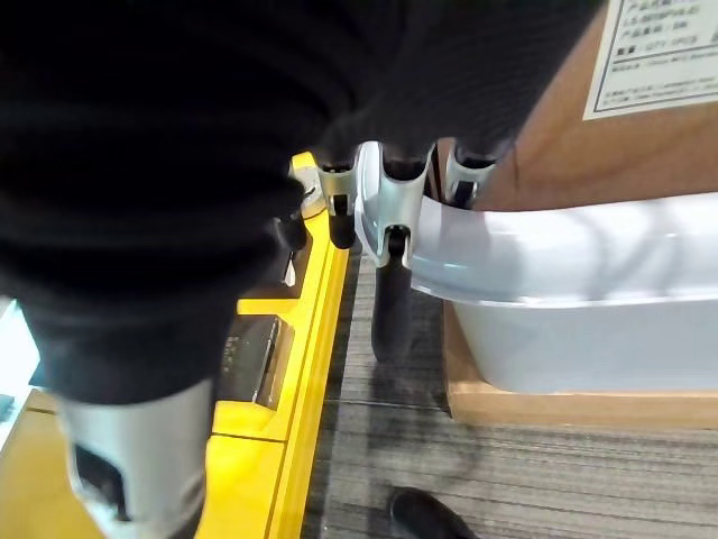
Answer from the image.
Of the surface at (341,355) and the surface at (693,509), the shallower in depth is the surface at (693,509).
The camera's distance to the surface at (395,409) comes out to 0.56 m.
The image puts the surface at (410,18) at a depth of 0.06 m.
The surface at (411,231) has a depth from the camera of 0.13 m.
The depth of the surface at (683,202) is 0.14 m.
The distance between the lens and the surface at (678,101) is 0.15 m.
